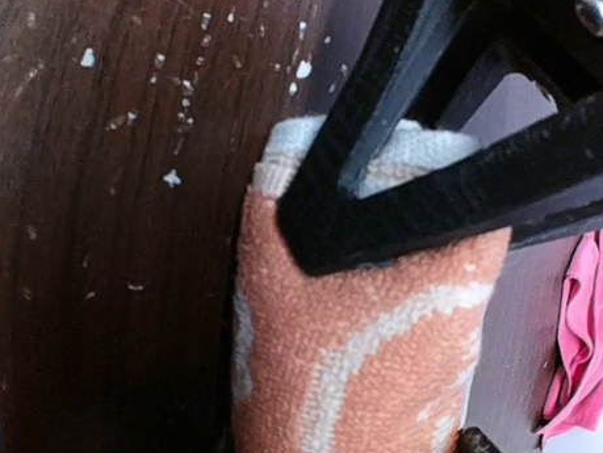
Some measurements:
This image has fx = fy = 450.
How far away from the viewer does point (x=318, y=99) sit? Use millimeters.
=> 112 mm
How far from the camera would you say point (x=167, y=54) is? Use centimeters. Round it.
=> 8 cm
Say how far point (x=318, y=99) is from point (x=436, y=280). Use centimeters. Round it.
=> 6 cm
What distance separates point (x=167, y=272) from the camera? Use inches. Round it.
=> 4 in
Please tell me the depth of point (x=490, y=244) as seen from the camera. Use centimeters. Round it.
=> 7 cm
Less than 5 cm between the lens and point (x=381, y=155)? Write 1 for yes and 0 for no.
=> 0
